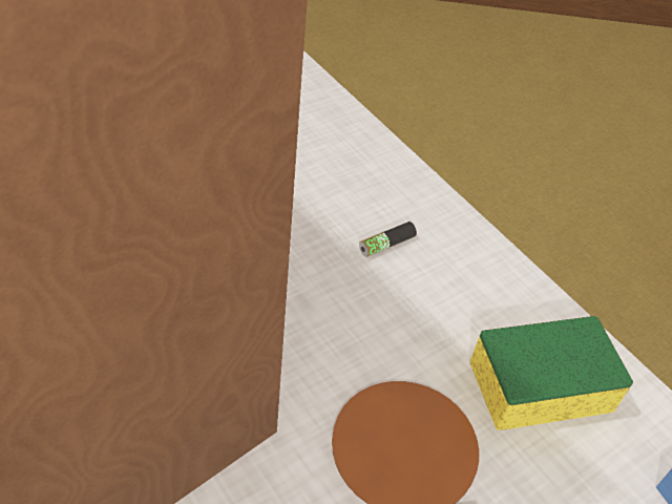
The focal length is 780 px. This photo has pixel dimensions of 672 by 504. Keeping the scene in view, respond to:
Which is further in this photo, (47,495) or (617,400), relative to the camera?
(617,400)

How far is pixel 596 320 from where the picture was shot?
57.3 cm

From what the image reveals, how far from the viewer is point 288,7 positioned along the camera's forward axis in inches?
11.51

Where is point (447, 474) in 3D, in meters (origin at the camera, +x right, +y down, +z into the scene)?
(0.074, 0.147, 0.517)

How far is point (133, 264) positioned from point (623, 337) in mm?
1660

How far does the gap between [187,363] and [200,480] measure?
130mm

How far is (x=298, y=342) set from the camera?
1.914ft

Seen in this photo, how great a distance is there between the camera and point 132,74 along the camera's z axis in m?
0.262

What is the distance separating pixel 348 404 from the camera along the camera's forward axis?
1.792 ft

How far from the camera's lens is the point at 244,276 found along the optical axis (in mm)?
385

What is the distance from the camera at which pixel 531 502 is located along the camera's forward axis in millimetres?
513

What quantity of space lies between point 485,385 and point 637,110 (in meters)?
2.099

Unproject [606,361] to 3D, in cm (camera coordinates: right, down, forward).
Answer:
(18.9, 7.7, 54.8)

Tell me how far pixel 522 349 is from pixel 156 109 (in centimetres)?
35.3

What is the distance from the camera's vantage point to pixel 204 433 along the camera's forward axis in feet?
1.505

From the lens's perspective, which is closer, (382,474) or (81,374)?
(81,374)

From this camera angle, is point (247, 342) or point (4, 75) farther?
point (247, 342)
